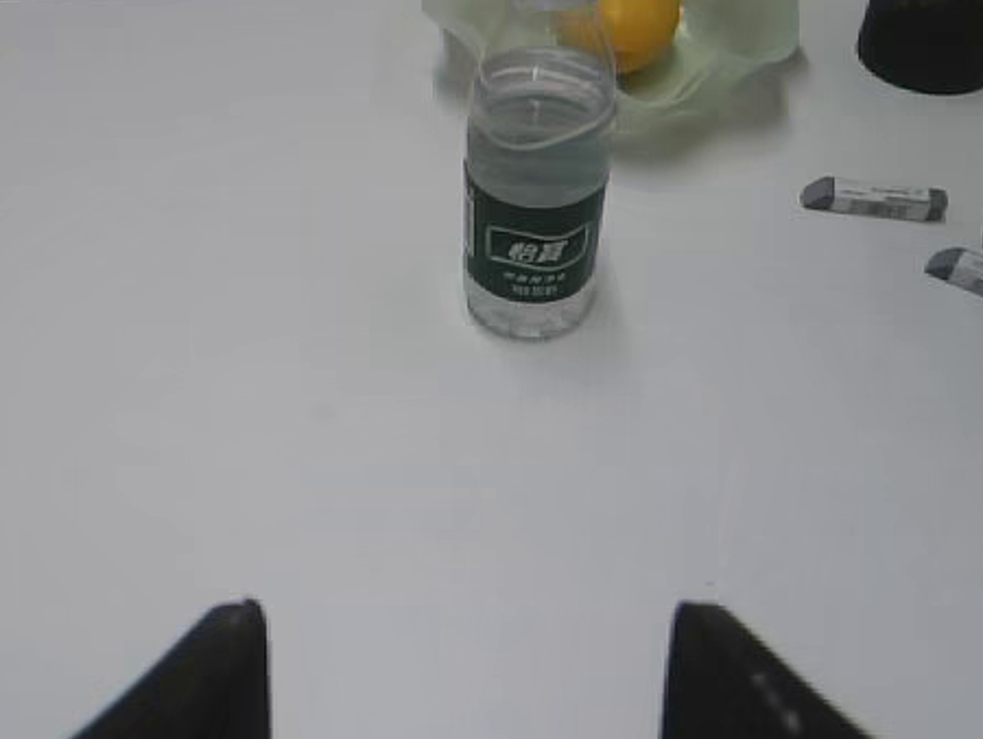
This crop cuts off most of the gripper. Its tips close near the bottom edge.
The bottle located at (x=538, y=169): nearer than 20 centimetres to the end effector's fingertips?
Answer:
no
